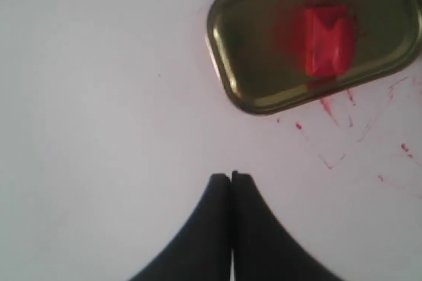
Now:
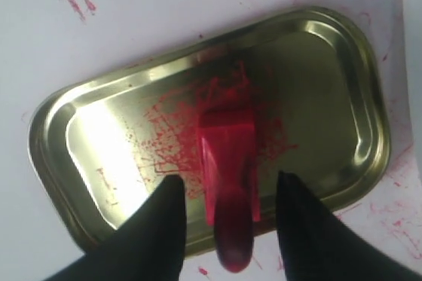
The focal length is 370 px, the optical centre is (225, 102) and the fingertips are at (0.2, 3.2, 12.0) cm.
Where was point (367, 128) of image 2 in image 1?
[412, 20]
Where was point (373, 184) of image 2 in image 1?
[415, 56]
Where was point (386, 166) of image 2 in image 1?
out of view
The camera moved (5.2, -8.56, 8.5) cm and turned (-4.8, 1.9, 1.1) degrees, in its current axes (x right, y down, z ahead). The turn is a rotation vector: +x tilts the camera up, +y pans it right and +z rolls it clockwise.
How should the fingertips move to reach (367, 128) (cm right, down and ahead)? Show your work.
Match in image 1: (412, 20)
Lens distortion: small
Corrected for the turn = (412, 20) rotated by (4.8, -1.9, -1.1) degrees = (399, -15)
Disparity in y = -15 - 128 = -143 px
Pixels from centre = -15 - 102 = -117 px
Depth = (focal length * move down - pixels from centre * move ahead) / disparity = (370 * (-8.56) - (-117) * 8.5) / (-143) = (-3167.2 - (-994.5)) / (-143) = -2172.7 / (-143) = 15.2 cm
Right of the camera = (x - centre x) * depth / focal length = (367 - 225) * 15.2 / 370 = 5.8 cm
Down from the camera = (y - centre y) * depth / focal length = (128 - 102) * 15.2 / 370 = 1.1 cm
From the fingertips = (right, down, depth) - fingertips = (5.8, 1.1, 15.2) - (0.2, 3.2, 12.0) = (5.6, -2.1, 3.2) cm
Between the fingers? no
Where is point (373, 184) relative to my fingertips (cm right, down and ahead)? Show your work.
Match in image 1: (415, 56)
Lens distortion: small
Corrected for the turn = (415, 56) rotated by (4.8, -1.9, -1.1) degrees = (401, 22)
Disparity in y = 22 - 184 = -162 px
Pixels from centre = 22 - 102 = -80 px
Depth = (focal length * move down - pixels from centre * move ahead) / disparity = (370 * (-8.56) - (-80) * 8.5) / (-162) = (-3167.2 - (-680)) / (-162) = -2487.2 / (-162) = 15.4 cm
Right of the camera = (x - centre x) * depth / focal length = (373 - 225) * 15.4 / 370 = 6.2 cm
Down from the camera = (y - centre y) * depth / focal length = (184 - 102) * 15.4 / 370 = 3.4 cm
From the fingertips = (right, down, depth) - fingertips = (6.2, 3.4, 15.4) - (0.2, 3.2, 12.0) = (6.0, 0.2, 3.4) cm
Between the fingers? no
